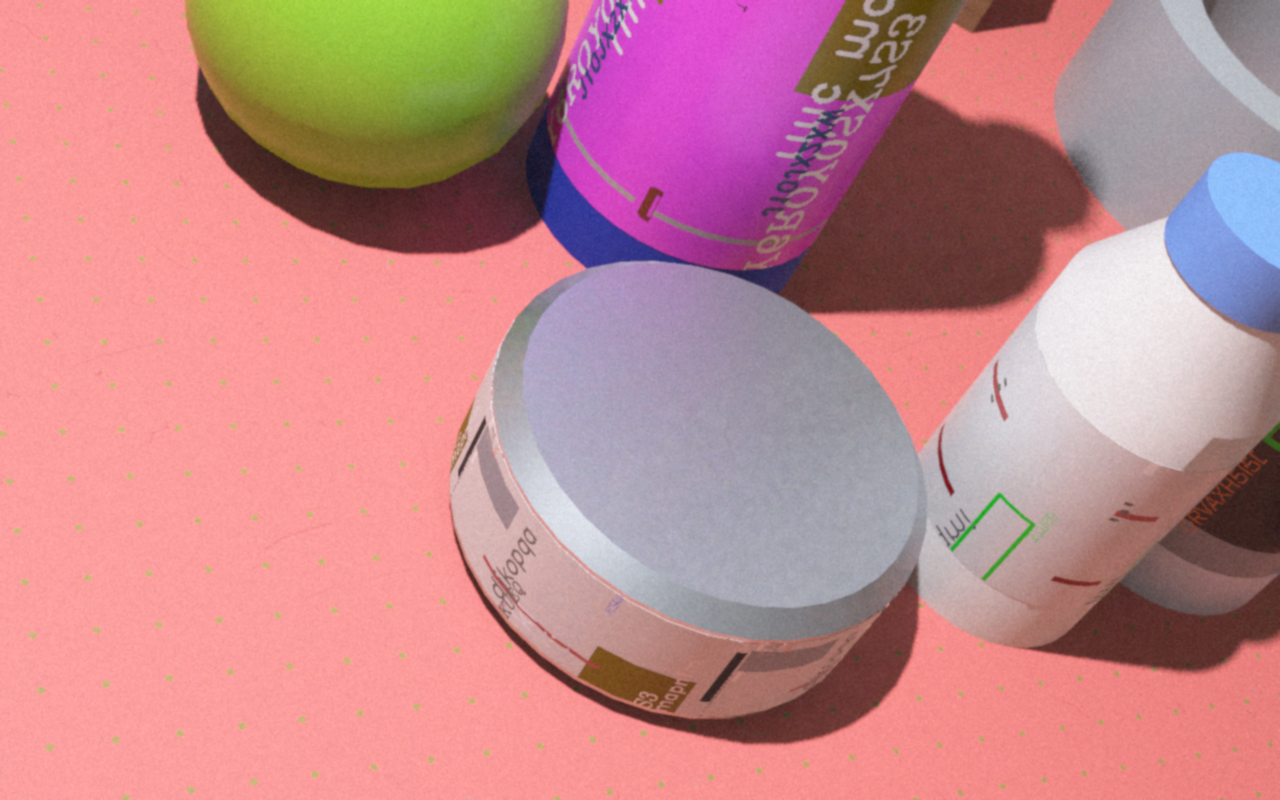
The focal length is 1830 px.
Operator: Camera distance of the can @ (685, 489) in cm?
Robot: The can @ (685, 489) sits about 31.5 cm away.
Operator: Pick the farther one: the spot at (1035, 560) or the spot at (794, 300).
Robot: The spot at (794, 300) sits farther back.
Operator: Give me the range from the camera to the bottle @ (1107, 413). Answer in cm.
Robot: 32.2 cm from the camera.
